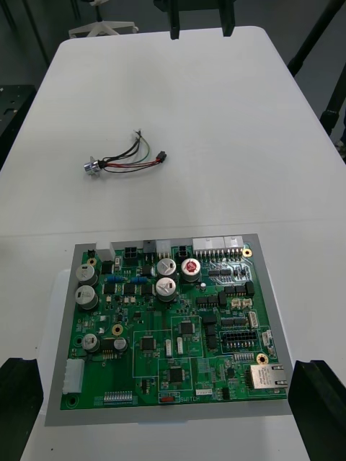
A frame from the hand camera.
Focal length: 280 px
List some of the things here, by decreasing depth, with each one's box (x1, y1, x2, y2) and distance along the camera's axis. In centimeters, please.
1. wire harness with connector: [84, 130, 167, 175], 58.1 cm
2. green circuit board: [61, 243, 286, 410], 24.8 cm
3. gray rectangular plate: [45, 234, 293, 426], 21.4 cm

